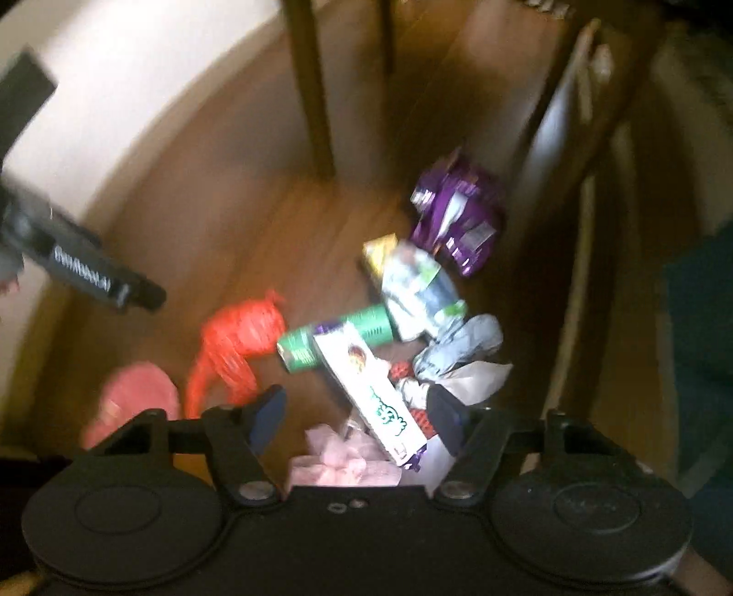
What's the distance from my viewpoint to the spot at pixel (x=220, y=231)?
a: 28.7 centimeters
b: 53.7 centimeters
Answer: b
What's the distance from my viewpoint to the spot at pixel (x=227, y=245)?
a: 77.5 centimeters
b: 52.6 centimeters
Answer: b
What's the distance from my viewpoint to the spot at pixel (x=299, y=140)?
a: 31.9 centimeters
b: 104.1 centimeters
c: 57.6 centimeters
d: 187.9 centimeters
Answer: c
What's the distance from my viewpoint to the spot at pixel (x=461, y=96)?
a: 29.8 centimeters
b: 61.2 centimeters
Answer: b
